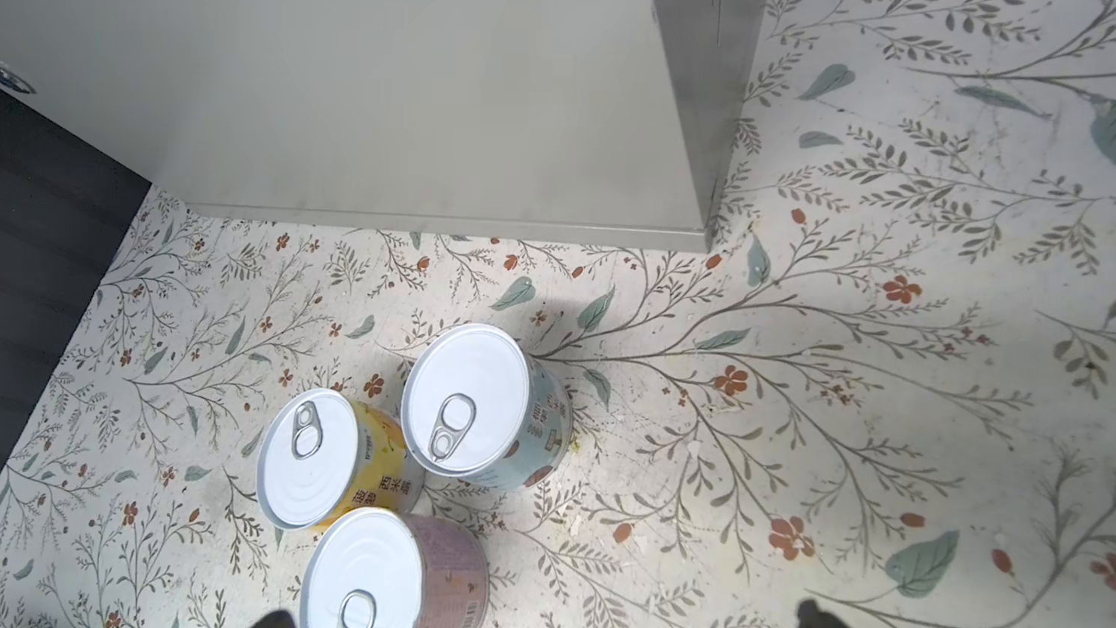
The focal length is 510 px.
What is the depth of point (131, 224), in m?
0.602
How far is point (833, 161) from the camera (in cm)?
28.7
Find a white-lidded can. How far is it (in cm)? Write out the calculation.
Location: (393, 590)
Opposite edges: (302, 588), (483, 617)
Span in the image = √((483 − 302)² + (617 − 588)²) = 183 px
True span ≈ 9.3 cm
Depth = focal length × true span ÷ span in the image = 510 × 9.3 ÷ 183 = 25.9 cm
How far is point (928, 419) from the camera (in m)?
0.228
